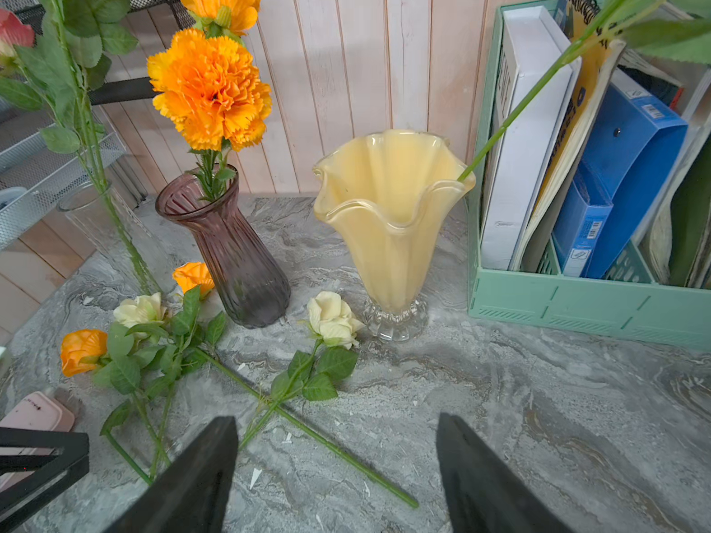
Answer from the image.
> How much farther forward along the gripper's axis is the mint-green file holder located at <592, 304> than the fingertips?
approximately 223 millimetres
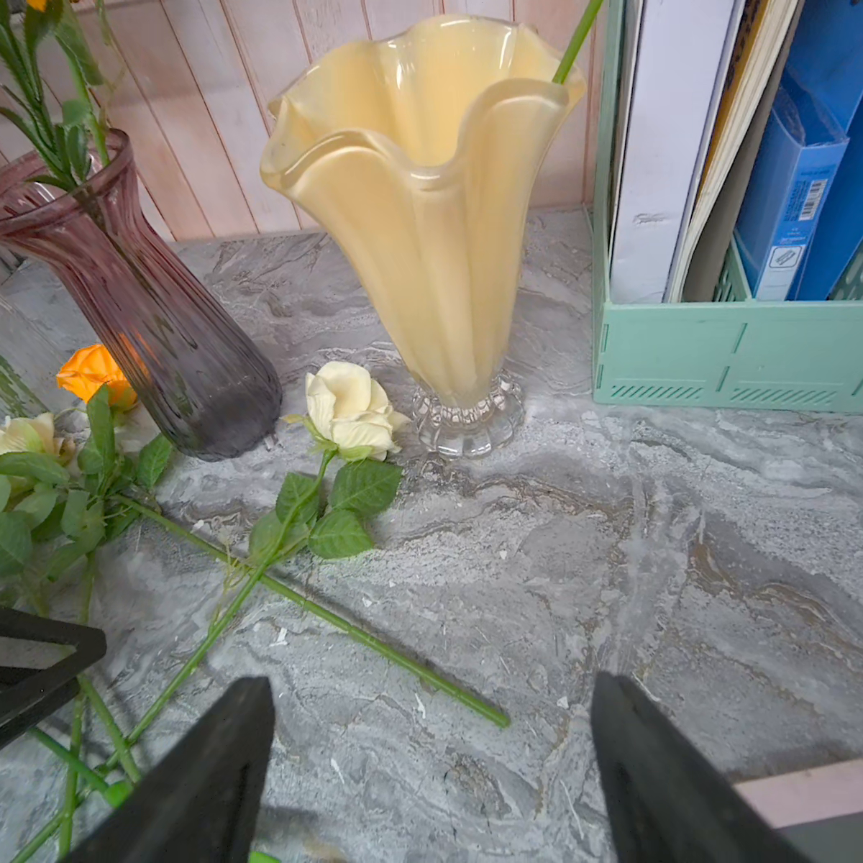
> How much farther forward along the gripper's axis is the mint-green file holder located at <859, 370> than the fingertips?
approximately 225 millimetres
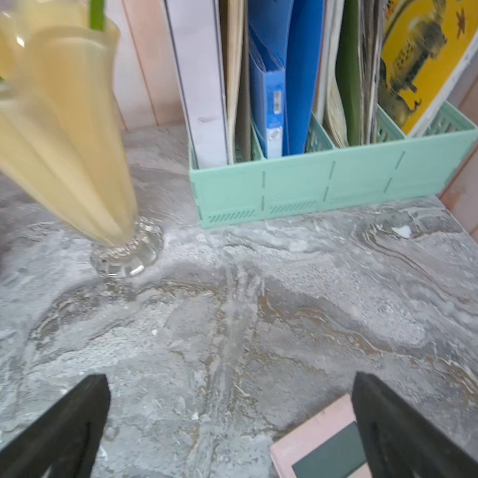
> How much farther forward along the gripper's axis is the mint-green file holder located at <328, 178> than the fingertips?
approximately 249 millimetres
